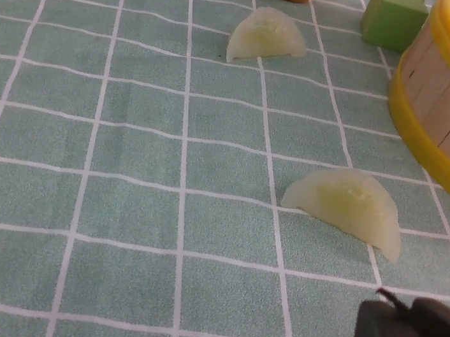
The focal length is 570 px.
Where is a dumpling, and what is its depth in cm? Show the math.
Position in the image: (340, 195)
Edges: (302, 178), (399, 228)
Size in pixels = √((399 − 302)² + (228 − 178)²) = 109 px
True size ≈ 5.5 cm
Depth = focal length × true size / size in pixels = 570 × 5.5 / 109 = 28.8 cm
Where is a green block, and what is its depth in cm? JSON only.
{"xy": [396, 13], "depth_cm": 40.7}
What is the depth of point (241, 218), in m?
0.276
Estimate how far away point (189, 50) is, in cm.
36.6
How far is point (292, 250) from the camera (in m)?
0.270
